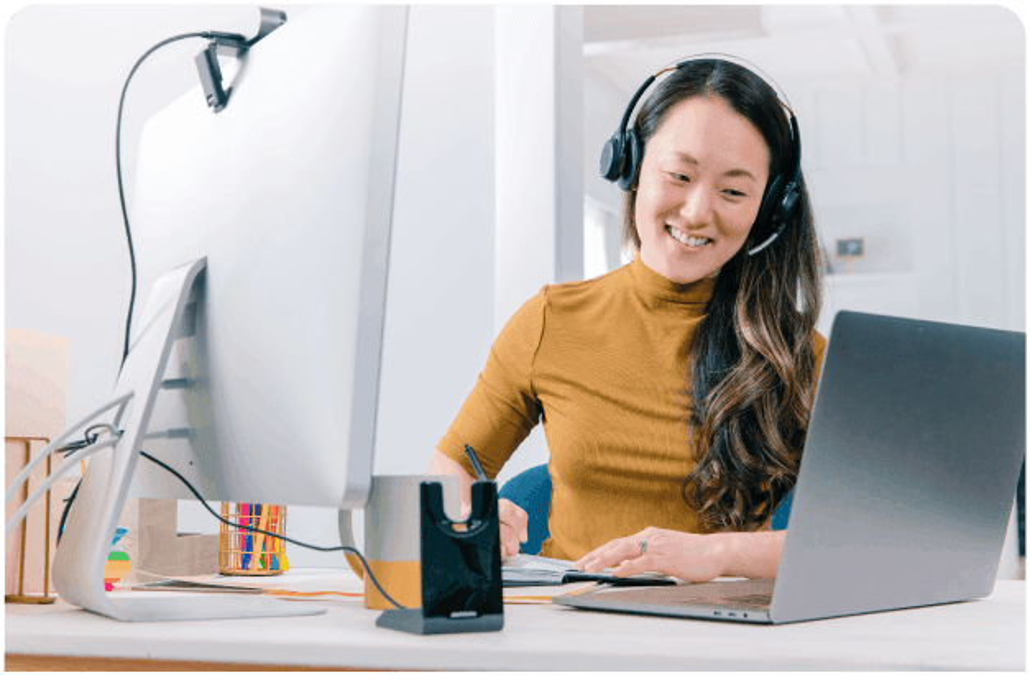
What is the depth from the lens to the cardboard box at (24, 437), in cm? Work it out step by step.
Opposite edges: (35, 333), (35, 604)
Real size parallel to the image plane ~ 27.5 cm
Apparent size = 604 - 333 = 271 px
Focal length ~ 900 px
Depth = focal length * real size / apparent size = 900 * 27.5 / 271 = 91.3 cm
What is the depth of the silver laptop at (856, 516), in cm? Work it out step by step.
Opposite edges: (555, 599), (987, 596)
Real size parallel to the image plane ~ 32.6 cm
Apparent size = sqrt((987 - 555)**2 + (599 - 596)**2) = 432 px
Depth = focal length * real size / apparent size = 900 * 32.6 / 432 = 67.9 cm
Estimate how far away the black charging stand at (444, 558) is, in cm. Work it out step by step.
Opposite edges: (434, 482), (434, 634)
Real size parallel to the image plane ~ 10.6 cm
Apparent size = 634 - 482 = 152 px
Depth = focal length * real size / apparent size = 900 * 10.6 / 152 = 62.8 cm
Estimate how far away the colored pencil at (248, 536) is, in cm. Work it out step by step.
Opposite edges: (249, 504), (247, 570)
Real size parallel to the image plane ~ 8.0 cm
Apparent size = sqrt((249 - 247)**2 + (570 - 504)**2) = 66 px
Depth = focal length * real size / apparent size = 900 * 8.0 / 66 = 109.1 cm
